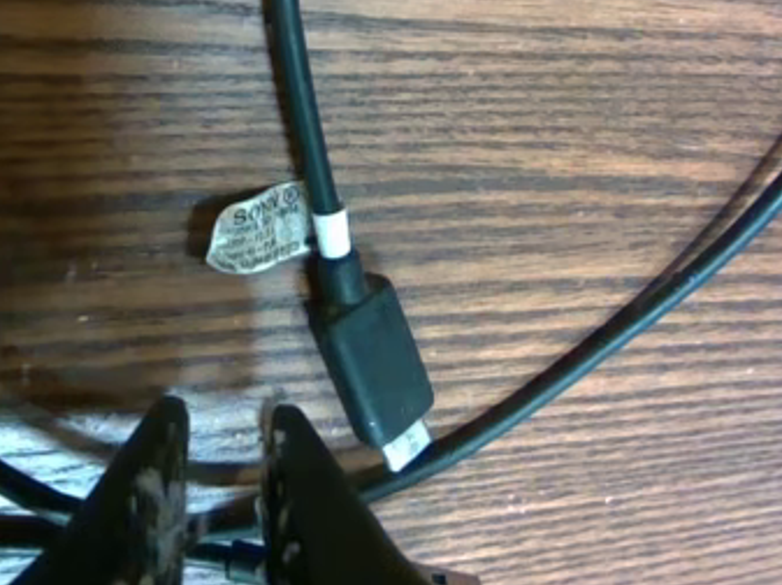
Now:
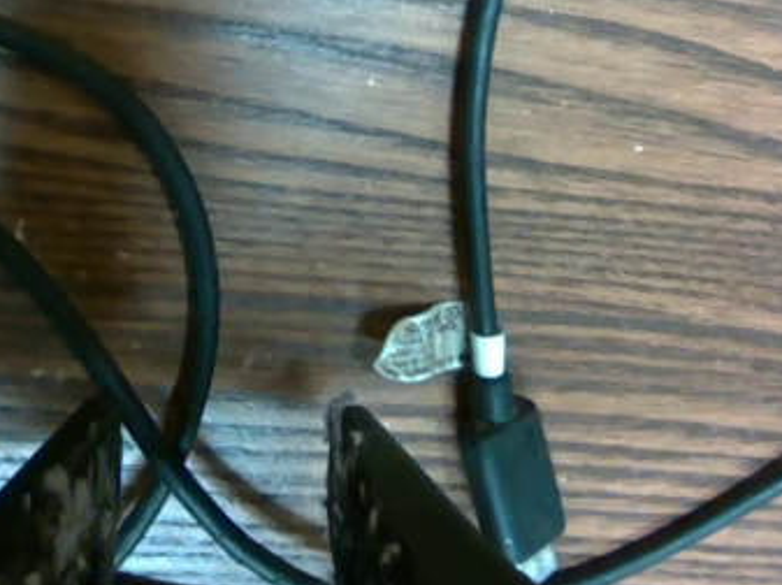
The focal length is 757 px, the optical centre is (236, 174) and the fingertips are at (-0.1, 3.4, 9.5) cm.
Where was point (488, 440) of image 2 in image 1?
[340, 324]
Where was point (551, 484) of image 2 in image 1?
[414, 359]
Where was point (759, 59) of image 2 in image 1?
out of view
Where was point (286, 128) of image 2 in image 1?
[72, 7]
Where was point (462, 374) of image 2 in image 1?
[311, 259]
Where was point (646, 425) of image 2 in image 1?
[512, 288]
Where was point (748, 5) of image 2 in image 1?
out of view
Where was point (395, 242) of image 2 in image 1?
[216, 124]
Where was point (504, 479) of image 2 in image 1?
[362, 361]
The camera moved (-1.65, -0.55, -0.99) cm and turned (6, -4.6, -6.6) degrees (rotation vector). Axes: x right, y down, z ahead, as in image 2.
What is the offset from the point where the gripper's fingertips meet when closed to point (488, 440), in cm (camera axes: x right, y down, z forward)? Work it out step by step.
In image 1: (340, 324)
Lens distortion: small
Without the rotation = (340, 324) rotated by (-6, 4.6, 6.6) degrees = (383, 426)
Disparity in x = 383 - 488 = -105 px
Pixels from centre = 383 - 236 = 147 px
Depth = (focal length * move right - pixels from centre * move ahead) / disparity = (757 * (-1.65) - 147 * (-0.99)) / (-105) = (-1249.05 - (-145.53)) / (-105) = -1103.52 / (-105) = 10.5 cm
Right of the camera = (x - centre x) * depth / focal length = (488 - 236) * 10.5 / 757 = 3.5 cm
Down from the camera = (y - centre y) * depth / focal length = (440 - 174) * 10.5 / 757 = 3.7 cm
From the fingertips = (right, down, depth) - fingertips = (3.5, 3.7, 10.5) - (-0.1, 3.4, 9.5) = (3.6, 0.3, 1.0) cm
Would closing now pinch that exact spot? maybe
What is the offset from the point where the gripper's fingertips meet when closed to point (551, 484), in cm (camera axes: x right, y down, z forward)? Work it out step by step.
In image 1: (414, 359)
Lens distortion: small
Without the rotation = (414, 359) rotated by (-6, 4.6, 6.6) degrees = (458, 475)
Disparity in x = 458 - 551 = -93 px
Pixels from centre = 458 - 236 = 222 px
Depth = (focal length * move right - pixels from centre * move ahead) / disparity = (757 * (-1.65) - 222 * (-0.99)) / (-93) = (-1249.05 - (-219.78)) / (-93) = -1029.27 / (-93) = 11.1 cm
Right of the camera = (x - centre x) * depth / focal length = (551 - 236) * 11.1 / 757 = 4.6 cm
Down from the camera = (y - centre y) * depth / focal length = (484 - 174) * 11.1 / 757 = 4.5 cm
From the fingertips = (right, down, depth) - fingertips = (4.6, 4.5, 11.1) - (-0.1, 3.4, 9.5) = (4.7, 1.1, 1.6) cm
Would closing now pinch that exact spot? maybe
